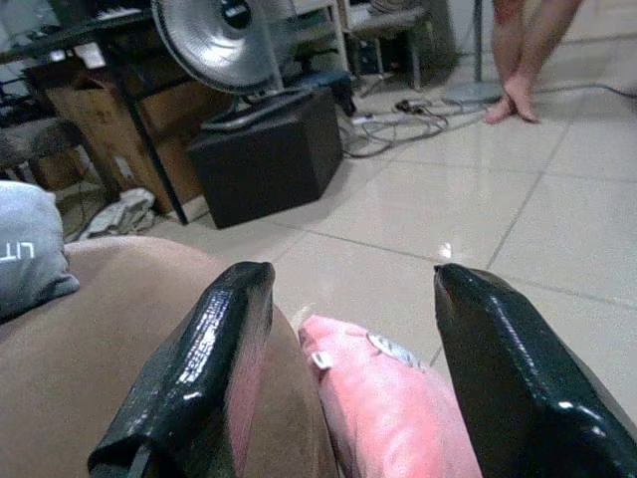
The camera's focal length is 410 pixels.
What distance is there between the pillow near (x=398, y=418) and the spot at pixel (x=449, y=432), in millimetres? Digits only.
40
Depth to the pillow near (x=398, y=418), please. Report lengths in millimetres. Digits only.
309
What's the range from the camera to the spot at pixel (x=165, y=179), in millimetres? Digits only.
1299
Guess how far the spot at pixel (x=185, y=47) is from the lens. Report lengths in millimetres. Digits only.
1115
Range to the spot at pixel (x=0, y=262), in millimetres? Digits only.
431
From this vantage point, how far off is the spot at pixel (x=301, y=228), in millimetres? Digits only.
1207
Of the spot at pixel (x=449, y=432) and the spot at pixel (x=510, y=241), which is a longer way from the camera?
spot at pixel (x=510, y=241)
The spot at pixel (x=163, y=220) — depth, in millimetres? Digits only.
1425
